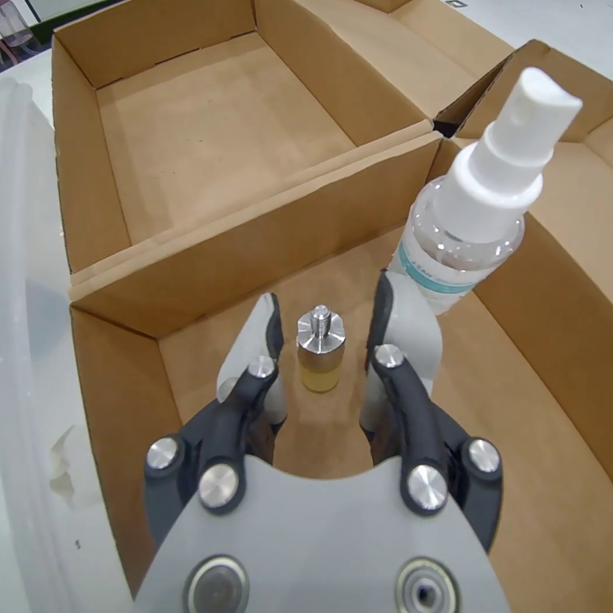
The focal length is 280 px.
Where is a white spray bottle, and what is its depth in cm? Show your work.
Pixel: (464, 224)
Edges: (415, 281), (573, 96)
Span in pixels = √((573 - 415)² + (281 - 96)²) = 243 px
Actual span ≈ 7.2 cm
Depth = focal length × actual span / span in pixels = 280 × 7.2 / 243 = 8.3 cm
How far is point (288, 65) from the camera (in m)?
0.288
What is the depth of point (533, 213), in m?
0.131
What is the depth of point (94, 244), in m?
0.159
